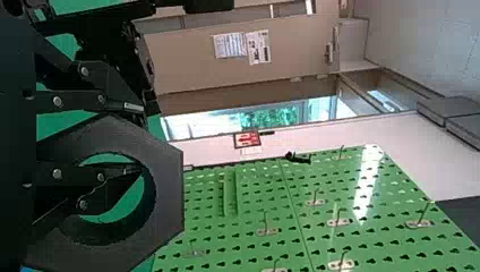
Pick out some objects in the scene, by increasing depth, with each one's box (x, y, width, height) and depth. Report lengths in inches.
1. metal pegboard hook: [405, 201, 30, 28], 31.6 in
2. metal pegboard hook: [183, 239, 23, 19], 31.6 in
3. metal pegboard hook: [327, 209, 24, 18], 33.2 in
4. metal pegboard hook: [256, 211, 24, 26], 33.3 in
5. green pegboard: [153, 145, 327, 127], 35.6 in
6. metal pegboard hook: [305, 188, 21, 18], 36.6 in
7. black plastic part: [285, 152, 26, 12], 40.0 in
8. red sign: [233, 131, 29, 17], 63.9 in

